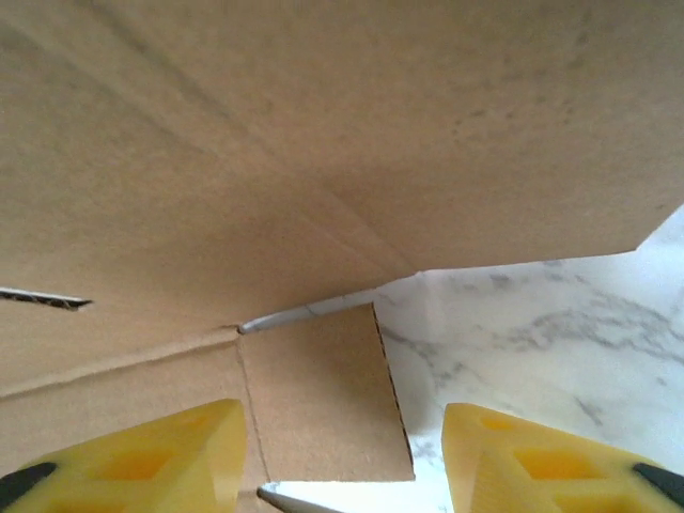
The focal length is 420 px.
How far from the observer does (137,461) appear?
7.1 cm

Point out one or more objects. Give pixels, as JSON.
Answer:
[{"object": "large cardboard panel", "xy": [322, 140]}]

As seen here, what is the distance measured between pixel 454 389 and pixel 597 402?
0.107 ft

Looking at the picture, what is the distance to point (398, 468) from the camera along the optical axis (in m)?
0.108

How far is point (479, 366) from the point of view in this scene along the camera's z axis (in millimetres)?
107

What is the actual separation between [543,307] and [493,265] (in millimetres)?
16

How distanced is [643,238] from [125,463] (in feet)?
0.372

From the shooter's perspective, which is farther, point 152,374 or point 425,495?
point 152,374

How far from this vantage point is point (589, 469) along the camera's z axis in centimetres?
6.4

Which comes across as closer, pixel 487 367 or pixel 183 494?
pixel 183 494

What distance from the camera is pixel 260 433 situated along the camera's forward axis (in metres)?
0.124

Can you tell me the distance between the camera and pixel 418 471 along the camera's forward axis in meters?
0.111

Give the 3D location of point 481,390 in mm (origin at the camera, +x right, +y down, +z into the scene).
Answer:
(36, 33, 107)

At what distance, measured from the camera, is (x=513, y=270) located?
10.6 cm

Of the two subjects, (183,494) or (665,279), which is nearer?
(183,494)

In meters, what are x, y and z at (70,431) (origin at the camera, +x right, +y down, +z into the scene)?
(-0.098, 0.061, 0.149)

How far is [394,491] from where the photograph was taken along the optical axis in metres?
0.113

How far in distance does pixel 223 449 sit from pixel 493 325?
6.9 centimetres
